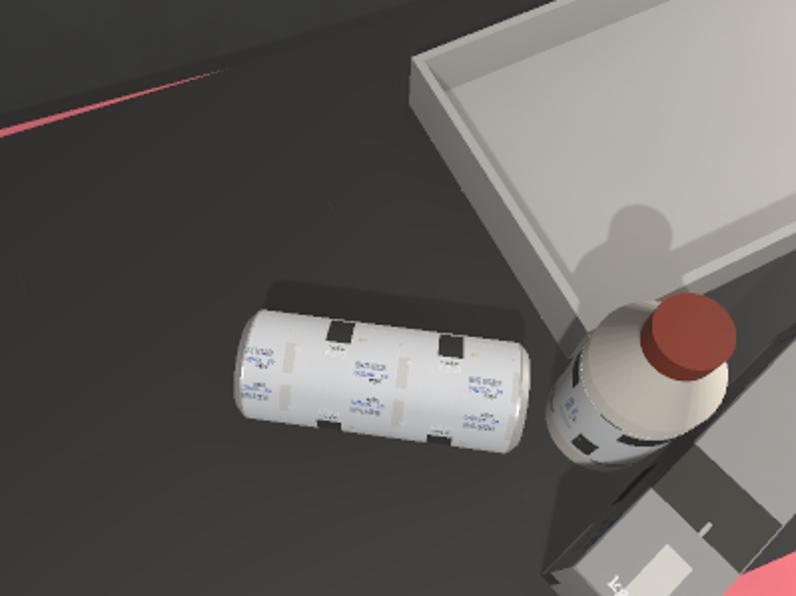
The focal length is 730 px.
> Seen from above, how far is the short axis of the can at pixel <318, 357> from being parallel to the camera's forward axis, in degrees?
7°
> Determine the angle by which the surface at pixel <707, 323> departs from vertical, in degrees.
90°
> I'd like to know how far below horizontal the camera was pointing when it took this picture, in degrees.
66°
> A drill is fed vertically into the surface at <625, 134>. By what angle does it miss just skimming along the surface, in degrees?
90°
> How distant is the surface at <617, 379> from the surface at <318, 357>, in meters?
0.129 m
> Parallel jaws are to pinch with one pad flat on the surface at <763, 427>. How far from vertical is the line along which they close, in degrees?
0°
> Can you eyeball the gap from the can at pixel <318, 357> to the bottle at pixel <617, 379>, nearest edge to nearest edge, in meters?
0.017 m
